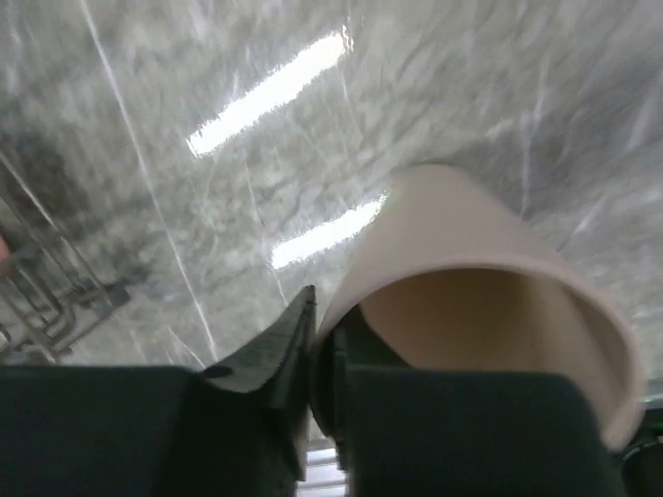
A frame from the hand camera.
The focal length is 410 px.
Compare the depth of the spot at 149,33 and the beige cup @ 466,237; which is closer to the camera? The beige cup @ 466,237
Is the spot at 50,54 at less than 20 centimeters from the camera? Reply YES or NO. NO
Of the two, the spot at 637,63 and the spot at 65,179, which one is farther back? The spot at 65,179
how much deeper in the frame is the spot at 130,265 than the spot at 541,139 11.9 centimeters
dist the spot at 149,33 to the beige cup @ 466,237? 21.2 centimeters
